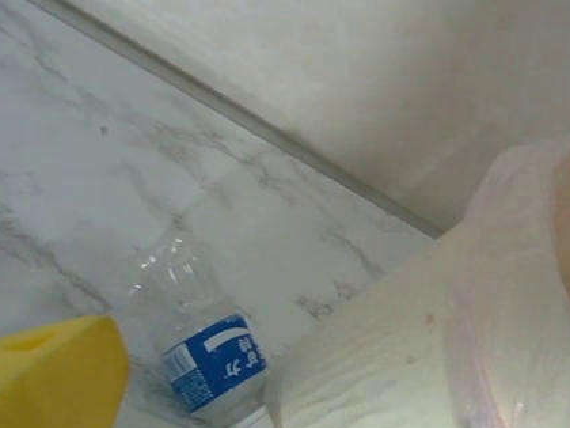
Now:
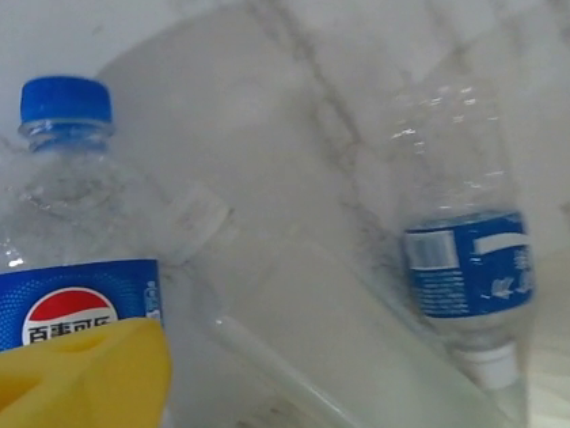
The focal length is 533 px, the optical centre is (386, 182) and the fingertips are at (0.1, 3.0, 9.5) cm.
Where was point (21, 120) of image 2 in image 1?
out of view
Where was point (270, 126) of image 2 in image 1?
[28, 319]
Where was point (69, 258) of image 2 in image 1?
out of view
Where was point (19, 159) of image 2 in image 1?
out of view
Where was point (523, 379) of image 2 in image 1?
out of view
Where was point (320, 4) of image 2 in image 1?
[52, 221]
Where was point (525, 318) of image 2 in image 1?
[272, 385]
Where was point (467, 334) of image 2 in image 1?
[227, 414]
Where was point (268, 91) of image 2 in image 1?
[20, 295]
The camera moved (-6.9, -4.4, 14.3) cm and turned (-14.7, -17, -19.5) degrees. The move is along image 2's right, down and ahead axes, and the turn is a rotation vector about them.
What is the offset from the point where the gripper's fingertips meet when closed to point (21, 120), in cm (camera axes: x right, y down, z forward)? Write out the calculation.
In image 1: out of view, so can't triangulate
Depth by eye ≈ 19.0 cm
Right of the camera ≈ -13.2 cm
Down from the camera ≈ -2.2 cm
Offset = (right, down, depth) − fingertips = (-13.2, -2.2, 19.0) − (0.1, 3.0, 9.5) = (-13.3, -5.2, 9.5) cm
Between the fingers? no
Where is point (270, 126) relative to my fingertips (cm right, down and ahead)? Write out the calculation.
In image 1: (28, 319)
Lens distortion: too large to triangulate
Depth by eye ≈ 26.7 cm
Right of the camera = (x − centre x) × depth / focal length = (270 − 386) × 26.7 / 533 = -5.8 cm
Down from the camera = (y − centre y) × depth / focal length = (126 − 182) × 26.7 / 533 = -2.8 cm
Offset = (right, down, depth) − fingertips = (-5.8, -2.8, 26.7) − (0.1, 3.0, 9.5) = (-5.9, -5.8, 17.2) cm
Between the fingers? no
